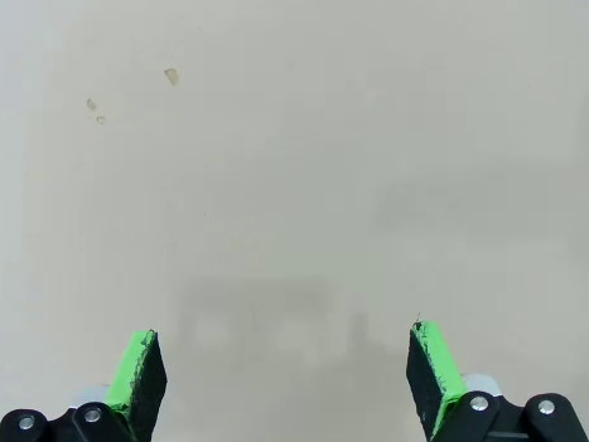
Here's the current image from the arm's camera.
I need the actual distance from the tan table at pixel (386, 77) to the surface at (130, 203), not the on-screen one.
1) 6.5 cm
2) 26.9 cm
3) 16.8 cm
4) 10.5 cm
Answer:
3
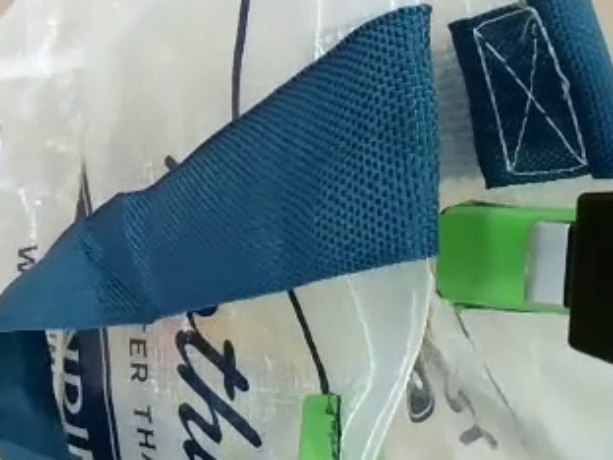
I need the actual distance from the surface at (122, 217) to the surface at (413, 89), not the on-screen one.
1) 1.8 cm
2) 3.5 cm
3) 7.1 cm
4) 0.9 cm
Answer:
3
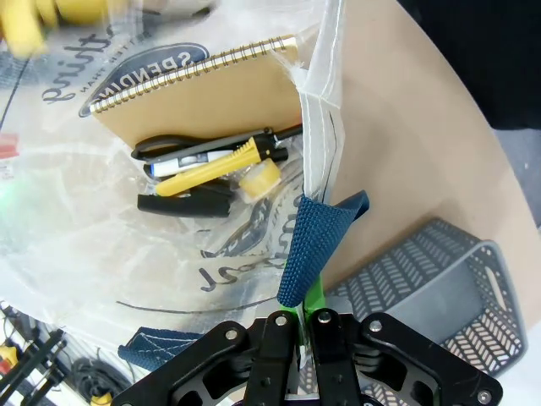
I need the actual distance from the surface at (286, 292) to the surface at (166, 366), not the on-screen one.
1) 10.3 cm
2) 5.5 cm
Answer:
2
